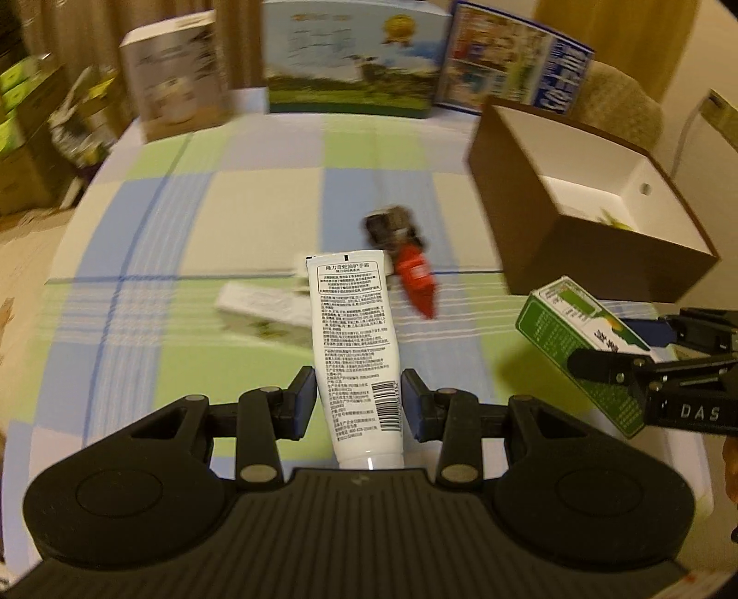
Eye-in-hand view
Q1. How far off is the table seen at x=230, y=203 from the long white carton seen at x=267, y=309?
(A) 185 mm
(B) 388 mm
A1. (A) 185 mm

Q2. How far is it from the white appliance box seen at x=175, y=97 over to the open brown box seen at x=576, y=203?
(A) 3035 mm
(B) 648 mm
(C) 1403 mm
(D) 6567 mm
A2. (B) 648 mm

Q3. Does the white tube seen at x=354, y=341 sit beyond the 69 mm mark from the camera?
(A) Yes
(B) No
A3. (A) Yes

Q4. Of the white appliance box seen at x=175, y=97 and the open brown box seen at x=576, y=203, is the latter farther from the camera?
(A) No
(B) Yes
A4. (B) Yes

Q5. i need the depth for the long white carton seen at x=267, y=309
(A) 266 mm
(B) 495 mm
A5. (A) 266 mm

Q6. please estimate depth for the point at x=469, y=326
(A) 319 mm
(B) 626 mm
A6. (A) 319 mm

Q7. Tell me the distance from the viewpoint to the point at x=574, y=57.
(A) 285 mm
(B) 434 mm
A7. (B) 434 mm

